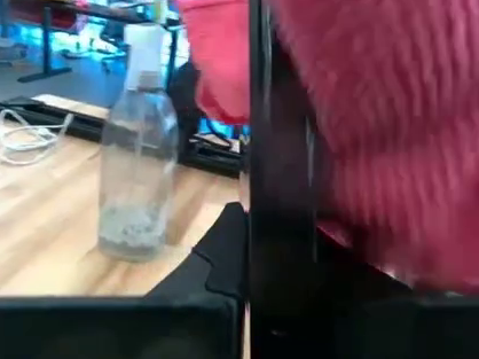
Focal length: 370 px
Query: Suppose the cloth located at x=462, y=124 gets bumped leftward in the photo. Does that move it toward the centre?
Result: yes
Query: Would the cloth located at x=462, y=124 mostly fit inside a crop of the image's right half?
Result: yes
